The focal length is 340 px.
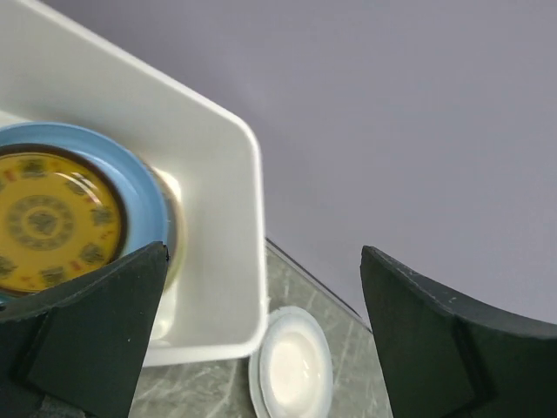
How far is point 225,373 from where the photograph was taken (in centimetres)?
50.0

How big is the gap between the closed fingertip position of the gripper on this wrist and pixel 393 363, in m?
0.068

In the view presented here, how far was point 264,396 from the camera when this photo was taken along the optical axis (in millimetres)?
479

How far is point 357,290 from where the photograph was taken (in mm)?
735

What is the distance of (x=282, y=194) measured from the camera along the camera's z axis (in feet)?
1.822

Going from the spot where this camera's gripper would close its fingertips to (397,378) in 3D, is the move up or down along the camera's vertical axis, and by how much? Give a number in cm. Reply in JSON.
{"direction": "down", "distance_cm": 3.3}

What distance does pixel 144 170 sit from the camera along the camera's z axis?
0.402m

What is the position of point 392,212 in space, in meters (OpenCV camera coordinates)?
(0.178, 0.003, 0.529)

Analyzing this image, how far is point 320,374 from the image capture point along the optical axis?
1.975ft

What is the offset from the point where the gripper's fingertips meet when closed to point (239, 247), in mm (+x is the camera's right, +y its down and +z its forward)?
(-39, 26, 256)

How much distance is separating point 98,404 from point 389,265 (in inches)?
3.80

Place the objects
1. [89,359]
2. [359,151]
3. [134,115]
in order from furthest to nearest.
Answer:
[359,151] > [134,115] > [89,359]

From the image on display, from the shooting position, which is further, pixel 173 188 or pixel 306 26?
pixel 173 188

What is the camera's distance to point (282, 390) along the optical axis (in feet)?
1.799

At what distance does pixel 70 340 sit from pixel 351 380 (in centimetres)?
75.8

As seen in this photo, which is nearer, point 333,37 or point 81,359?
point 81,359

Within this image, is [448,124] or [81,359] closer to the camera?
[81,359]

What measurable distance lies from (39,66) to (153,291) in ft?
0.992

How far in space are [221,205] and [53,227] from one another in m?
0.188

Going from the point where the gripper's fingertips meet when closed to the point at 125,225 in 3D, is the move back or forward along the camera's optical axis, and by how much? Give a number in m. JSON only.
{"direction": "forward", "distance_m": 0.224}

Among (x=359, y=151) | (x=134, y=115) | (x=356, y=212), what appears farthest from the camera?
(x=356, y=212)

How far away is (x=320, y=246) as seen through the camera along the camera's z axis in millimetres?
644

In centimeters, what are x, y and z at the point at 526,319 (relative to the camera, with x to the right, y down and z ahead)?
(5.3, 2.3, 7.1)

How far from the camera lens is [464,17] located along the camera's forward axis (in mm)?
311

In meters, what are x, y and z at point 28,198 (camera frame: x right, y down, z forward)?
(-0.239, -0.013, 0.323)

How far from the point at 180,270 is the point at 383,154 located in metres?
0.311

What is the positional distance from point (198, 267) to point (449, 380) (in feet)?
1.309
